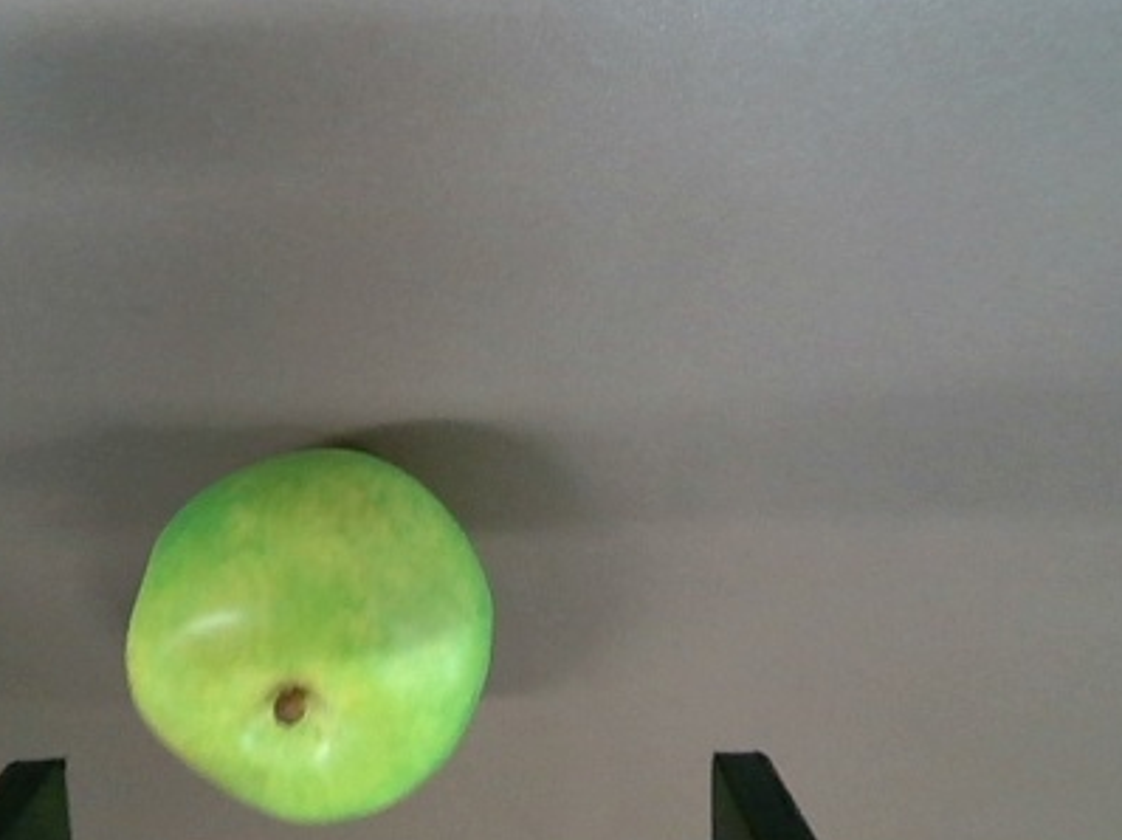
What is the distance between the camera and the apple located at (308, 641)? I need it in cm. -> 21.8 centimetres
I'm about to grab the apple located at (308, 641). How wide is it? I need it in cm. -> 7.8 centimetres
